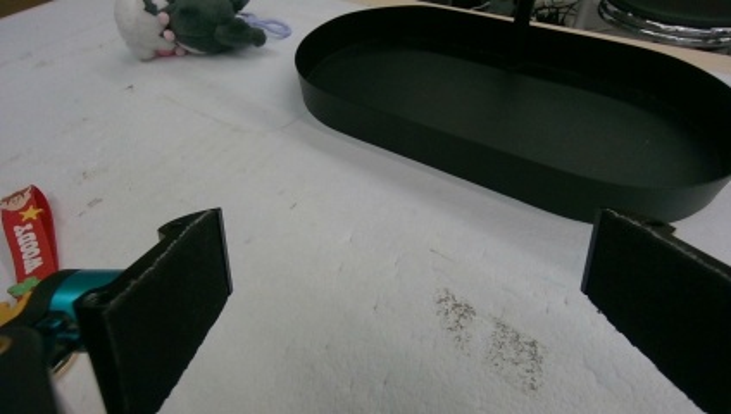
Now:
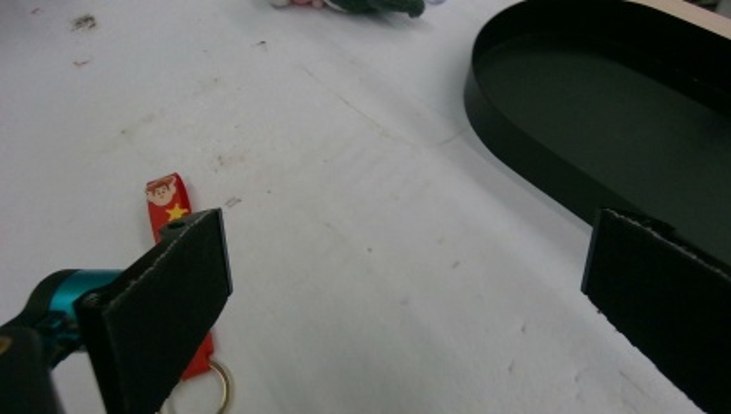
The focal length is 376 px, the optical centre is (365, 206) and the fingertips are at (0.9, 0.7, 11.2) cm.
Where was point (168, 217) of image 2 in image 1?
[21, 218]
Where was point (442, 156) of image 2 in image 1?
[284, 134]
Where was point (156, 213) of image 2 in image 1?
[9, 217]
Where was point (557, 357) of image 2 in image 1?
[380, 252]
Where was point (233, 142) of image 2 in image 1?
[98, 160]
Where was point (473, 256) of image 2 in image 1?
[308, 197]
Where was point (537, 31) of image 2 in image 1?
[358, 42]
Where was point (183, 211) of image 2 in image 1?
[37, 211]
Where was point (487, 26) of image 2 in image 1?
[306, 39]
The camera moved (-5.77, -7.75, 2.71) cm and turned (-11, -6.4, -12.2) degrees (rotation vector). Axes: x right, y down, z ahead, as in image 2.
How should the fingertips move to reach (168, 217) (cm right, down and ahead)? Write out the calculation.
Match in image 1: (21, 218)
Lens distortion: small
Corrected for the turn = (21, 218) rotated by (11, 6.4, 12.2) degrees = (95, 83)
Shift in y = 83 - 217 = -134 px
Pixels from centre = 83 - 206 = -123 px
Depth = (focal length * move down - pixels from centre * move ahead) / shift = (376 * (-7.75) - (-123) * 2.71) / (-134) = (-2914 - (-333.33)) / (-134) = -2580.67 / (-134) = 19.3 cm
Right of the camera = (x - centre x) * depth / focal length = (168 - 365) * 19.3 / 376 = -10.1 cm
Down from the camera = (y - centre y) * depth / focal length = (217 - 206) * 19.3 / 376 = 0.6 cm
Offset = (right, down, depth) - fingertips = (-10.1, 0.6, 19.3) - (0.9, 0.7, 11.2) = (-11.0, -0.1, 8.1) cm
Between the fingers? no
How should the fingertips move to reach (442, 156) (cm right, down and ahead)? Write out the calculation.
Match in image 1: (284, 134)
Lens distortion: small
Corrected for the turn = (284, 134) rotated by (11, 6.4, 12.2) degrees = (349, 45)
Shift in y = 45 - 156 = -111 px
Pixels from centre = 45 - 206 = -161 px
Depth = (focal length * move down - pixels from centre * move ahead) / shift = (376 * (-7.75) - (-161) * 2.71) / (-111) = (-2914 - (-436.31)) / (-111) = -2477.69 / (-111) = 22.3 cm
Right of the camera = (x - centre x) * depth / focal length = (442 - 365) * 22.3 / 376 = 4.6 cm
Down from the camera = (y - centre y) * depth / focal length = (156 - 206) * 22.3 / 376 = -3.0 cm
Offset = (right, down, depth) - fingertips = (4.6, -3.0, 22.3) - (0.9, 0.7, 11.2) = (3.7, -3.7, 11.1) cm
Between the fingers? no
